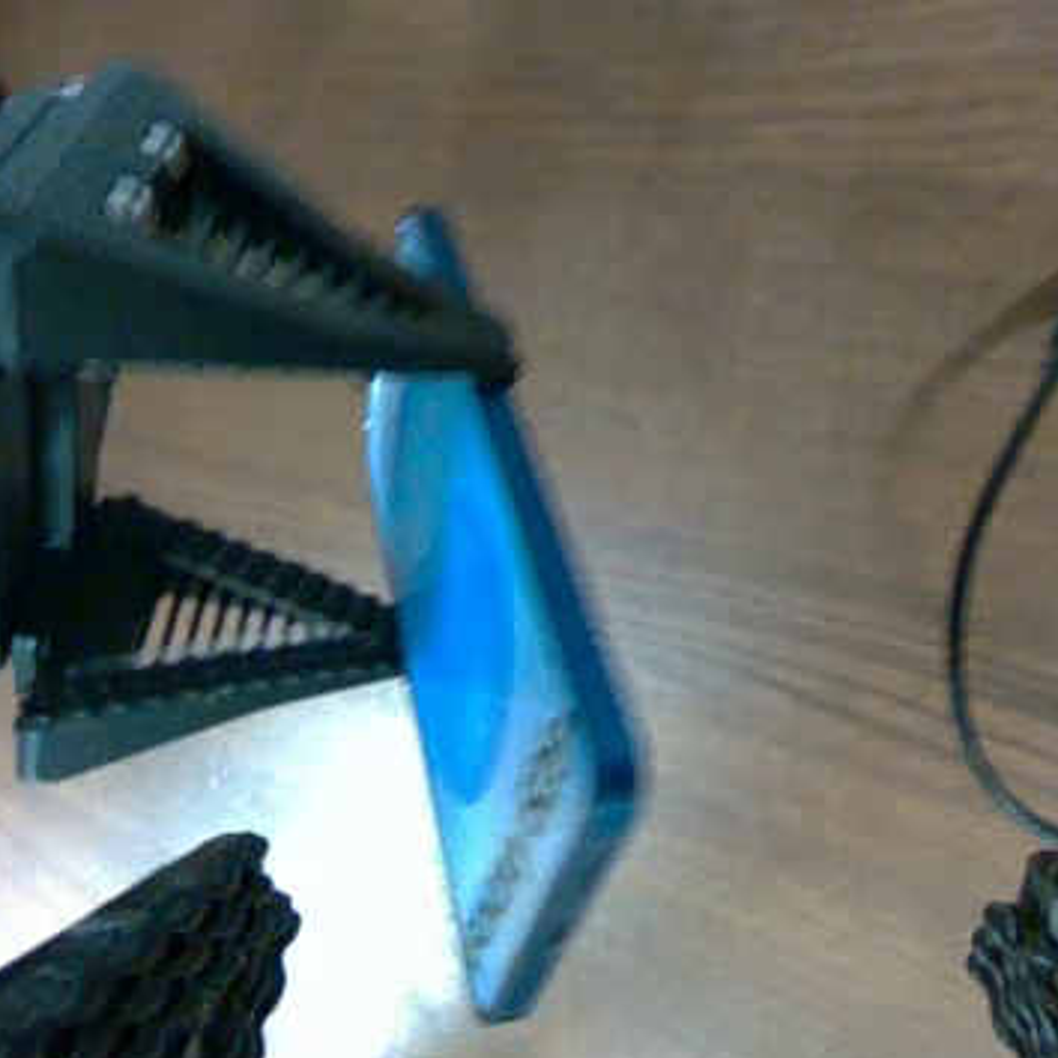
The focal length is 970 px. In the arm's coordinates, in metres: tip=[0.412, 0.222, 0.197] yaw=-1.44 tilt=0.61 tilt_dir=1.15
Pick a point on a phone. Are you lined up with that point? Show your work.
Phone: pixel (527, 736)
Where the gripper would land if lowered straight down: (1030, 585)
Error right in the image ≈ -0.039 m
Error up in the image ≈ -0.001 m
Image right, in the arm's axes = (cos(yaw), sin(yaw)) = (cos(-1.44), sin(-1.44)) = (0.130, -0.991)
Image up, in the arm's axes = (-sin(yaw), cos(yaw)) = (0.991, 0.130)
Move = error right × image right + error up × image up = -0.039 × (0.130, -0.991) + (-0.001) × (0.991, 0.130) = (-0.006, 0.039) m
Goal = tip + move = (0.412, 0.222) + (-0.006, 0.039) = (0.406, 0.261) m
Distance to move = √((-0.006)² + 0.039²) = 0.039 m
Lined up (within 0.02 m)? 0.039 ≥ 0.02, so no
